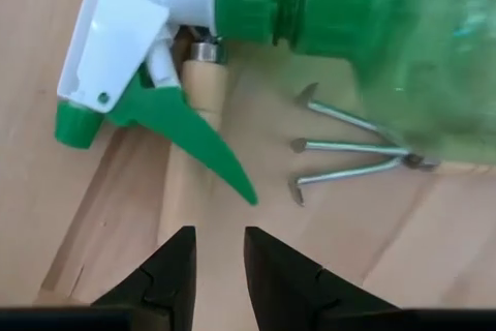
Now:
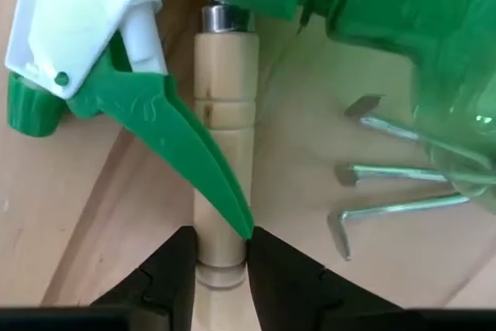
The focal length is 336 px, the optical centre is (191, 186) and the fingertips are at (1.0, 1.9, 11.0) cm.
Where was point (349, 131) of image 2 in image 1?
[299, 114]
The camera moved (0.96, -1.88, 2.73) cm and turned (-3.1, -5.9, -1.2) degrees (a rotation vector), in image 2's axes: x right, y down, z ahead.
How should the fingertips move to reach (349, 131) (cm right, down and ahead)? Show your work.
Match in image 1: (299, 114)
Lens distortion: small
Corrected for the turn = (299, 114) rotated by (3.1, 5.9, 1.2) degrees = (342, 94)
Shift in y = 94 - 131 = -37 px
Pixels from centre = 94 - 186 = -92 px
Depth = (focal length * move down - pixels from centre * move ahead) / shift = (336 * (-1.88) - (-92) * 2.73) / (-37) = (-631.68 - (-251.16)) / (-37) = -380.52 / (-37) = 10.3 cm
Right of the camera = (x - centre x) * depth / focal length = (349 - 191) * 10.3 / 336 = 4.8 cm
Down from the camera = (y - centre y) * depth / focal length = (131 - 186) * 10.3 / 336 = -1.7 cm
Offset = (right, down, depth) - fingertips = (4.8, -1.7, 10.3) - (1.0, 1.9, 11.0) = (3.8, -3.6, -0.7) cm
Between the fingers? no
